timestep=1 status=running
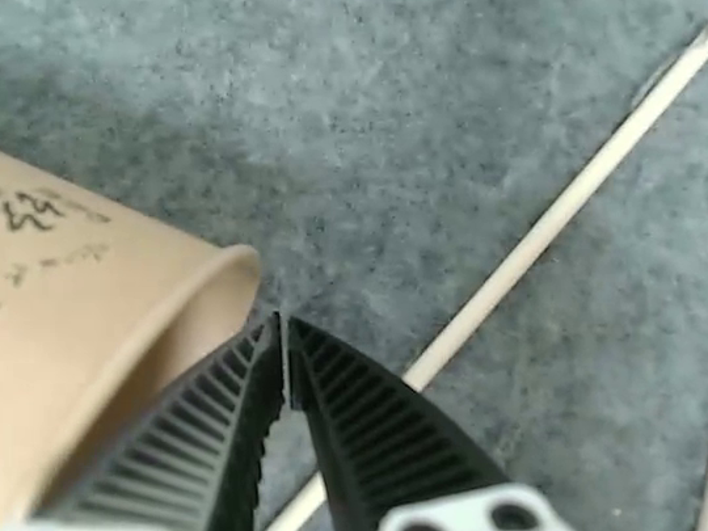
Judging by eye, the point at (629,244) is 161 mm from the camera.
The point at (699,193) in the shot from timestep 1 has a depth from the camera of 161 mm.
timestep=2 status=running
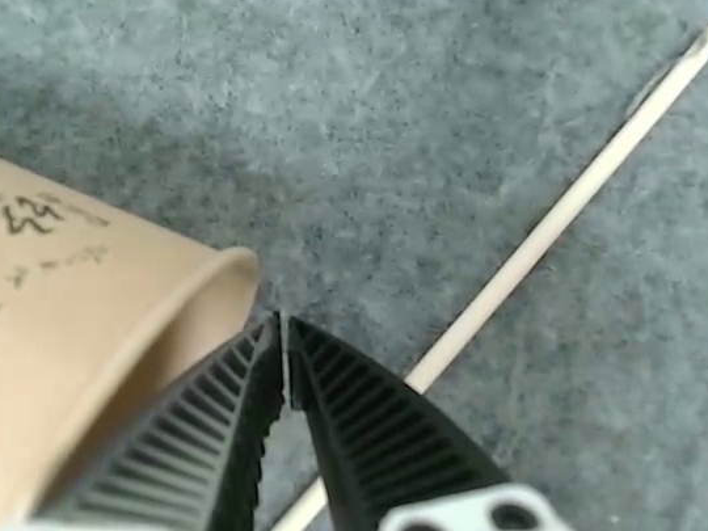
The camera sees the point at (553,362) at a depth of 162 mm.
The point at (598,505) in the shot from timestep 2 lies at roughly 166 mm from the camera.
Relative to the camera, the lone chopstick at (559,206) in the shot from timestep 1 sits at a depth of 155 mm.
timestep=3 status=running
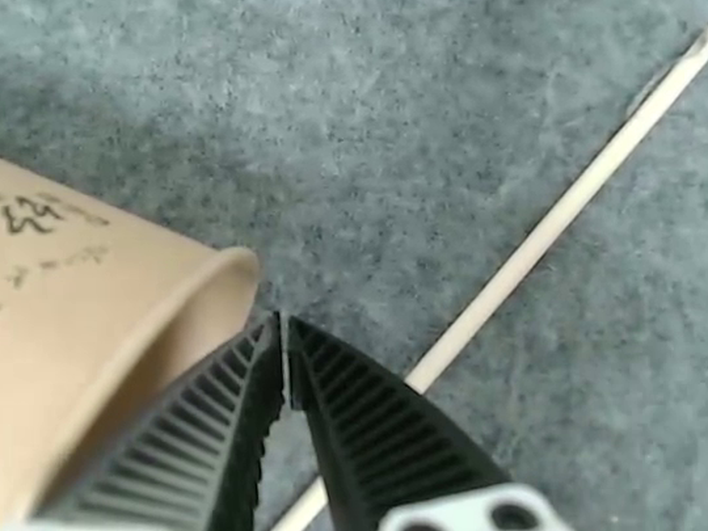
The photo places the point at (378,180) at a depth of 152 mm.
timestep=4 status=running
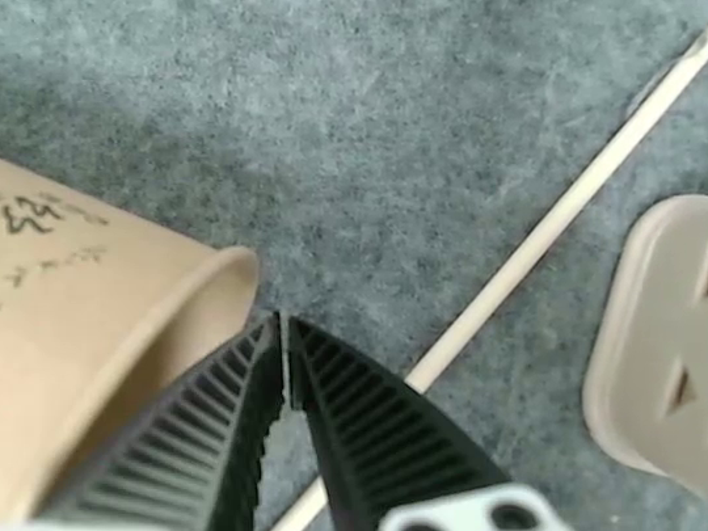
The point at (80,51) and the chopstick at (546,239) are 126 mm apart.
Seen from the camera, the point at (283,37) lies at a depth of 148 mm.
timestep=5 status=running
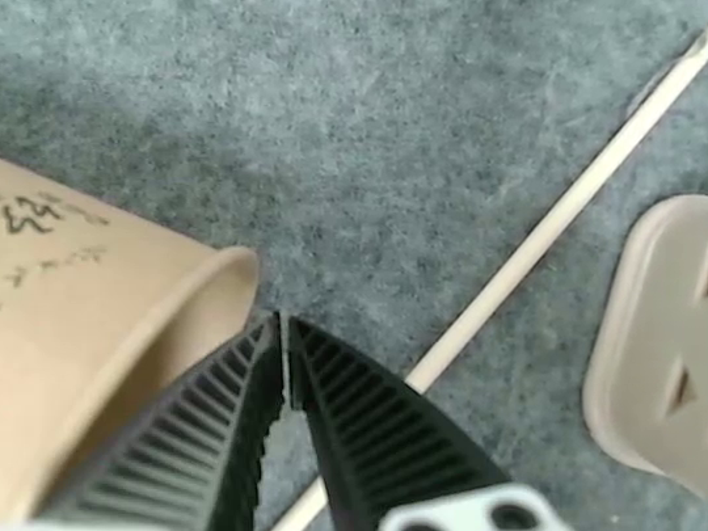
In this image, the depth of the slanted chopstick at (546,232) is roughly 157 mm.
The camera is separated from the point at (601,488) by 166 mm.
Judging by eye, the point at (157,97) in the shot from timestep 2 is 146 mm from the camera.
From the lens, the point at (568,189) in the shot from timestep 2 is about 158 mm away.
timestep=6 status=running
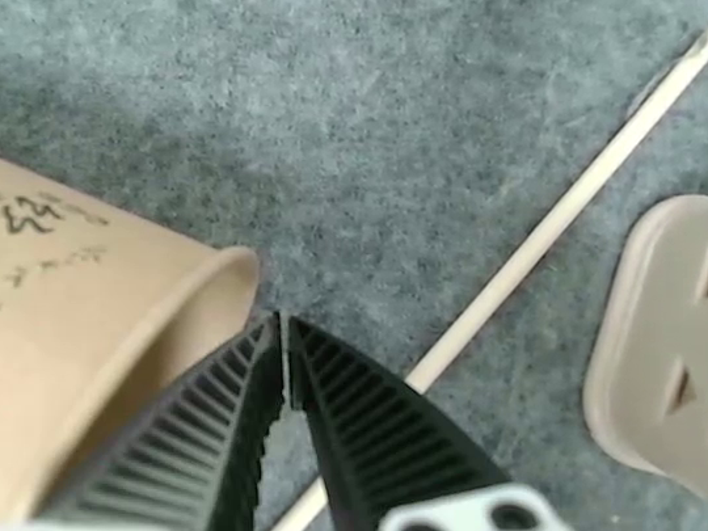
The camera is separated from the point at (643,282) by 152 mm.
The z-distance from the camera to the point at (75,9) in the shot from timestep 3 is 143 mm.
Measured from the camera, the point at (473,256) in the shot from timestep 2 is 156 mm away.
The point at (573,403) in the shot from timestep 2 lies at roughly 163 mm from the camera.
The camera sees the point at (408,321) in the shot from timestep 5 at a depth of 155 mm.
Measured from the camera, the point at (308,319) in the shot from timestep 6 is 151 mm away.
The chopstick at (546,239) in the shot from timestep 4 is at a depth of 157 mm.
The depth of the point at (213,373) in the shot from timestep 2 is 102 mm.
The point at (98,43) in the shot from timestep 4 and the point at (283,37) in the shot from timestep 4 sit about 45 mm from each other.
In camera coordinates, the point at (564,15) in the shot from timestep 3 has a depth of 155 mm.
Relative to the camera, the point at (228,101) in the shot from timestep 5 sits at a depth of 147 mm.
